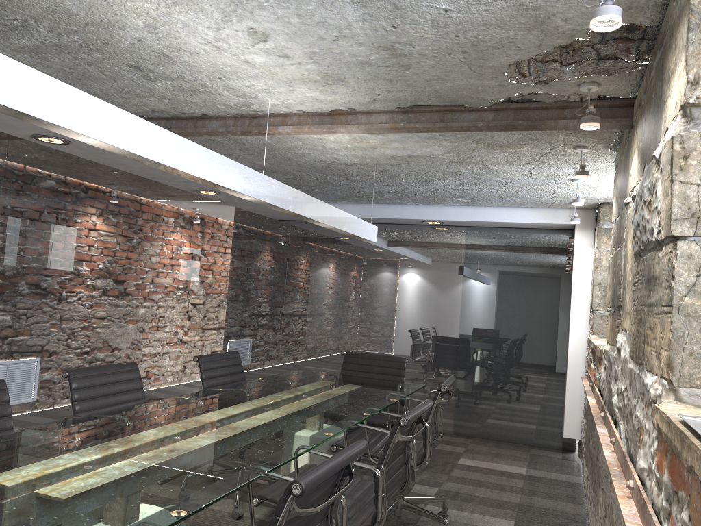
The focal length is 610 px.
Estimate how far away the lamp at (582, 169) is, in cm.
330.6
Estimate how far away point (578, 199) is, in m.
4.09
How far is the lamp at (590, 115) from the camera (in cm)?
239.3
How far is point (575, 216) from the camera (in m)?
4.96
